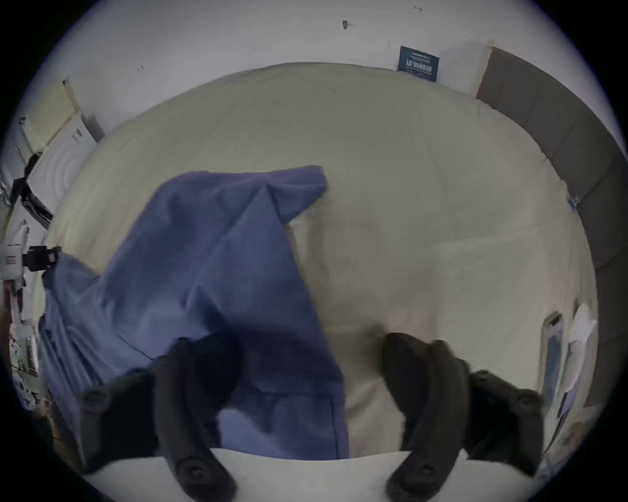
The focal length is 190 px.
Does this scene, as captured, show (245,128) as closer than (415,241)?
No

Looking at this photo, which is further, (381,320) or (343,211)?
(343,211)

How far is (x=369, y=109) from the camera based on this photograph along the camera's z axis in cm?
20.6

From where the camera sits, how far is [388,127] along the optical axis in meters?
0.18

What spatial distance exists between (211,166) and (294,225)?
124 mm

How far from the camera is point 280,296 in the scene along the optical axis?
0.373 ft

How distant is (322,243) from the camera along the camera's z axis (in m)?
0.12

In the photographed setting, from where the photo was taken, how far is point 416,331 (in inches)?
3.74

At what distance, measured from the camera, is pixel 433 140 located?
0.563 ft

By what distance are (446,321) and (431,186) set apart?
115mm

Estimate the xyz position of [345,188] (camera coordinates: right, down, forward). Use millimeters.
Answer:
(25, -49, 139)

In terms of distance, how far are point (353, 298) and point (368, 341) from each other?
2.8 cm

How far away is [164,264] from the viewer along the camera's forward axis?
12.1 cm

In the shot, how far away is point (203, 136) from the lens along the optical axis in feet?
0.65

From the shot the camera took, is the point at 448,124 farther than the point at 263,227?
Yes

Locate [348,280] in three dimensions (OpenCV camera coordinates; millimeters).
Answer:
(21, 18, 110)

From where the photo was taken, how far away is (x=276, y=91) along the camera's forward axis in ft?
0.86

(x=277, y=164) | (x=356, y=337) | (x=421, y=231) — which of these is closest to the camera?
(x=356, y=337)

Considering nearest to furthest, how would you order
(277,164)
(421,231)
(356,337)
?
(356,337)
(421,231)
(277,164)

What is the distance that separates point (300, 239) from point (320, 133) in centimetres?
13.3

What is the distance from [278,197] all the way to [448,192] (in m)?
0.15

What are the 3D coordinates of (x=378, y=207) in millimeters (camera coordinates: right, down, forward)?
(48, -33, 131)
